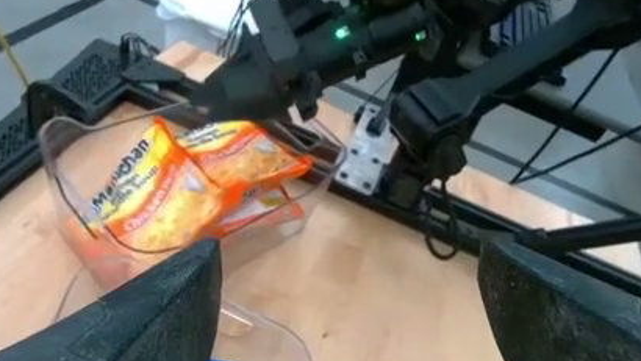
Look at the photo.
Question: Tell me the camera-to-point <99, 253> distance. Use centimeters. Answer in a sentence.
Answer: I'd say 43.7 centimetres.

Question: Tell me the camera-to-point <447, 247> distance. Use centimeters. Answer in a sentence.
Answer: I'd say 60.7 centimetres.

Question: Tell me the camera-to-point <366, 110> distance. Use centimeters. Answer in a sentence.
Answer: I'd say 72.8 centimetres.

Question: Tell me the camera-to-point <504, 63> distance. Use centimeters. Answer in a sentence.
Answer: I'd say 54.5 centimetres.

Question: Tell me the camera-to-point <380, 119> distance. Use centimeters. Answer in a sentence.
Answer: I'd say 71.4 centimetres.

